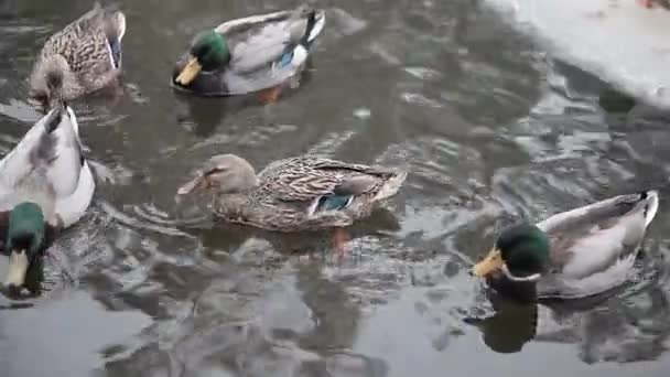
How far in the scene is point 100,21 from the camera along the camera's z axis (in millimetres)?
7965

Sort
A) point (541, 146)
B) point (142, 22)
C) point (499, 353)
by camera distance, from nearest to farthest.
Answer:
point (499, 353)
point (541, 146)
point (142, 22)

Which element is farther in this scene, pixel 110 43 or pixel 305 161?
pixel 110 43

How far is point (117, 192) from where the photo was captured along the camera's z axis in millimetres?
6520

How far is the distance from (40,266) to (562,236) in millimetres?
2629

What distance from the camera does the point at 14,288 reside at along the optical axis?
5.70 m

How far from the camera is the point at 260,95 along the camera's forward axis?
25.7 feet

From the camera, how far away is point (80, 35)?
309 inches

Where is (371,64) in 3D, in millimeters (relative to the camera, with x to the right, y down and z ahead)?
(251, -844, 7984)

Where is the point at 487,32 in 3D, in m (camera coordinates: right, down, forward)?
(1.09, -1.11, 8.38)

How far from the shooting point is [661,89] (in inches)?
300

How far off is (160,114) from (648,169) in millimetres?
3017

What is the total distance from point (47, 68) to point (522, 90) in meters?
3.05

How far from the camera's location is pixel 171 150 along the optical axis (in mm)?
6996

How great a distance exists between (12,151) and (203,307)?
1551 millimetres

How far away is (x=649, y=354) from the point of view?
5.45m

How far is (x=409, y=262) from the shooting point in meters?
6.00

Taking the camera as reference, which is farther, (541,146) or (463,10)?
(463,10)

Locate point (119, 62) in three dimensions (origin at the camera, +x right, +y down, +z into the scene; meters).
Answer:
(-1.43, -0.84, 7.80)

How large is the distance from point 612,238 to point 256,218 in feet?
6.20

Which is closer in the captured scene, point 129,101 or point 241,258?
point 241,258

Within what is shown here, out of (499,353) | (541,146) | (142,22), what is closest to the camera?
(499,353)

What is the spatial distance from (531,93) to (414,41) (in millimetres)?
1017
